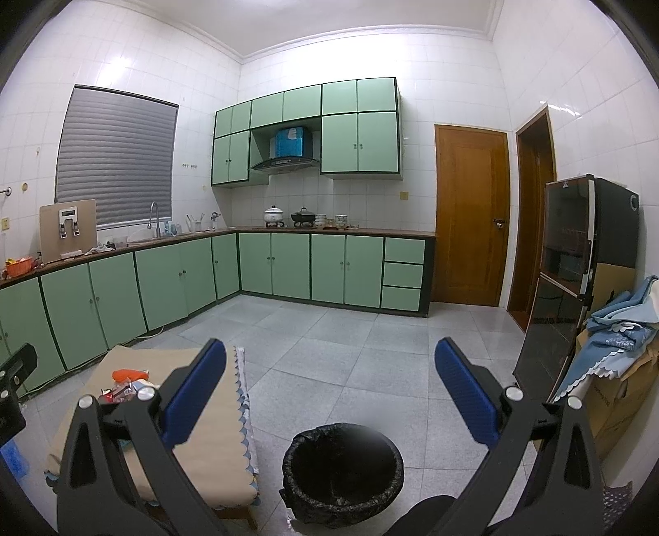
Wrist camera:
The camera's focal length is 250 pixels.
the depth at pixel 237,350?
0.78 metres

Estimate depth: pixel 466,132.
2.18 metres

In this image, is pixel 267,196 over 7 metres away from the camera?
no

